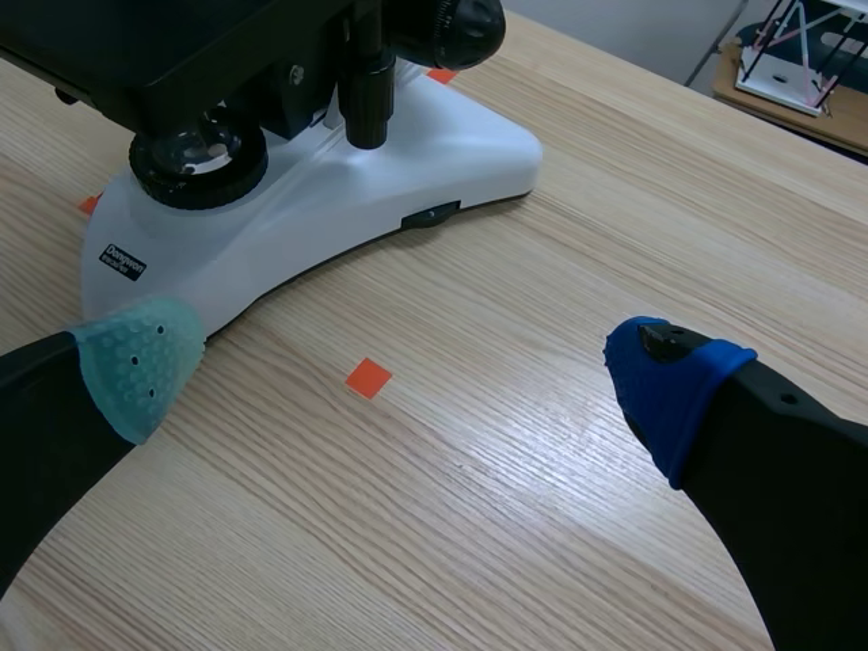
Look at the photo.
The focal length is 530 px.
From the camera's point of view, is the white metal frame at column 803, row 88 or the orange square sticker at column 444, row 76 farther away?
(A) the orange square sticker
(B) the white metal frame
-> (B) the white metal frame
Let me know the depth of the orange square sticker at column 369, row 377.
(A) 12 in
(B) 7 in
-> (A) 12 in
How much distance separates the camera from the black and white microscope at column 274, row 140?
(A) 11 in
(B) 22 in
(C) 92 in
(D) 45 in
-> (A) 11 in
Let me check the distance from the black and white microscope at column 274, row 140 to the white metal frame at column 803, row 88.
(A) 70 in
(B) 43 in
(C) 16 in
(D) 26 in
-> (B) 43 in
